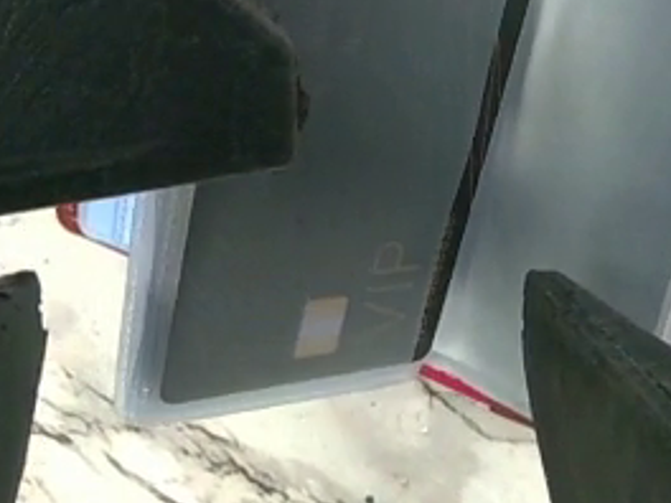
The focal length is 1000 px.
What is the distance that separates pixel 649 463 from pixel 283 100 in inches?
1.85

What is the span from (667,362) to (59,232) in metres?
0.15

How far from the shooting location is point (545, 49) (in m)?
0.16

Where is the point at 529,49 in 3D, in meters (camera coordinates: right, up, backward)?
(0.032, 0.033, -0.161)

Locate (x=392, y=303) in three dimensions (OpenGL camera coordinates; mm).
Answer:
(9, -8, -168)

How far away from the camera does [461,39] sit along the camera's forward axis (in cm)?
14.9

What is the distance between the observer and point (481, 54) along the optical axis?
155 millimetres

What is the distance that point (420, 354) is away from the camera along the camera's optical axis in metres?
0.18

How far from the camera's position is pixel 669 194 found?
0.16 metres

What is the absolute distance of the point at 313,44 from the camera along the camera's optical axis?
0.13 meters

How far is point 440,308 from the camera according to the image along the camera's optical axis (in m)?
0.18

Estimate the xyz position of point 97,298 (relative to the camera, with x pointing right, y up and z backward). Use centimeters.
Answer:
(-5.4, -1.0, -22.7)

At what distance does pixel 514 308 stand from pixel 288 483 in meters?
0.07

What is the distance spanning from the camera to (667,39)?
0.15 meters

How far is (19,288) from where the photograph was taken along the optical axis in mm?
140
